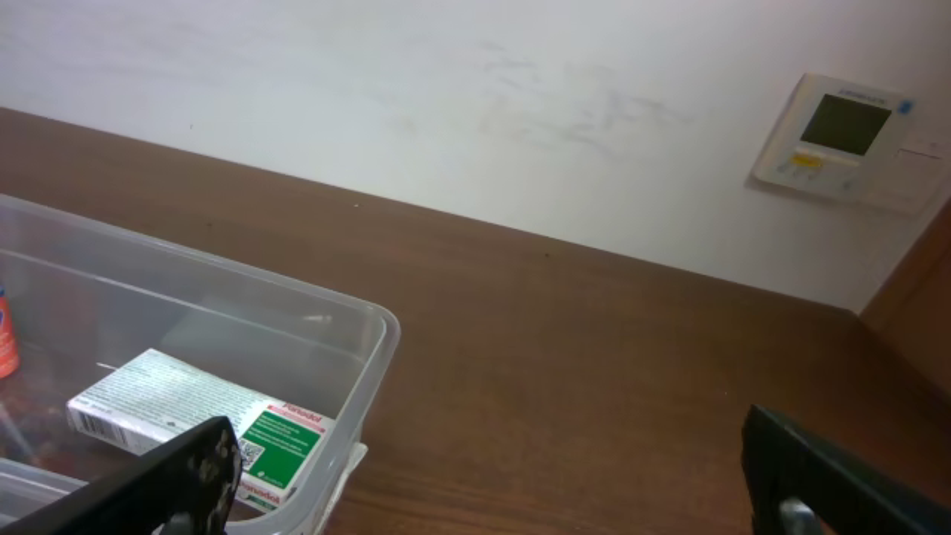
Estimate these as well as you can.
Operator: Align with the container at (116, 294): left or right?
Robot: Left, I think.
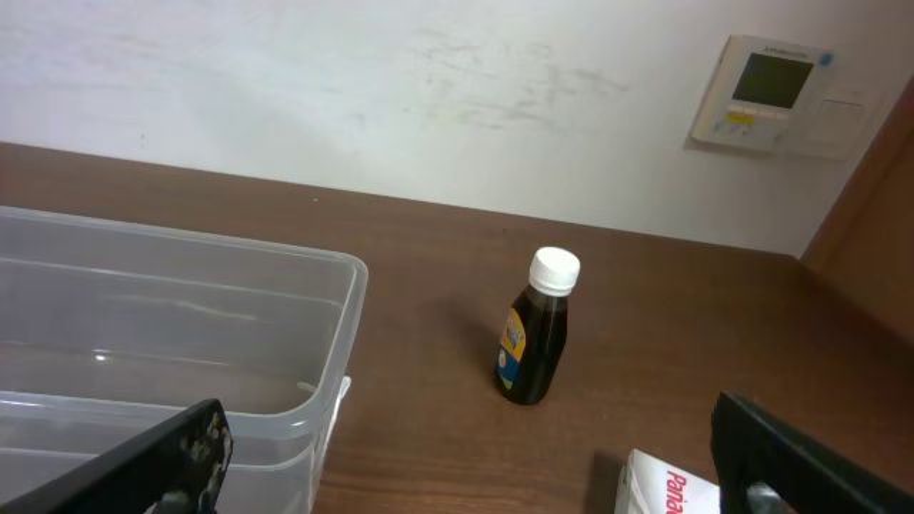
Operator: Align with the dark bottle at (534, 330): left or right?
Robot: Right, I think.
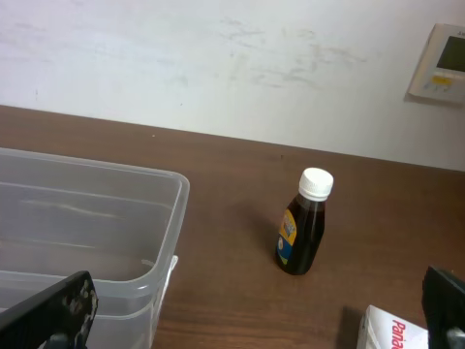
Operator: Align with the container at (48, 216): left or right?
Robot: Left, I think.
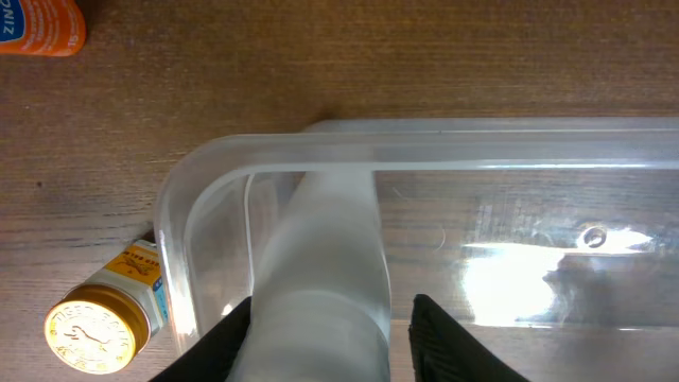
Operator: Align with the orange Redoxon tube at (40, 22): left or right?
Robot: Left, I think.
